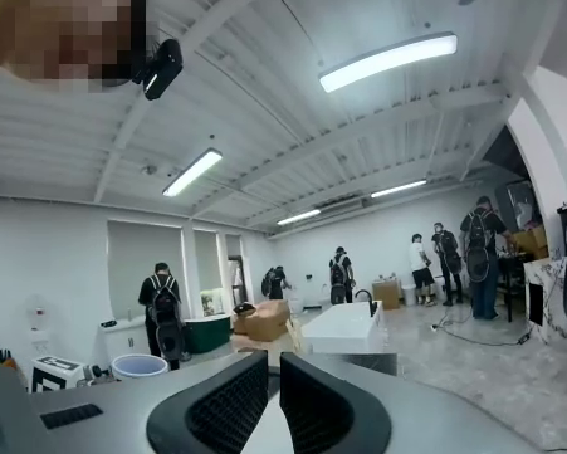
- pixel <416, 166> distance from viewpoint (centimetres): 328
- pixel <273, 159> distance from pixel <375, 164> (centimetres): 190
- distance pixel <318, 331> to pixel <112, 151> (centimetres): 288
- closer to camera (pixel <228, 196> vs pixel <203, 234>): pixel <228, 196>
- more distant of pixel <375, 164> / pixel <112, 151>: pixel <375, 164>
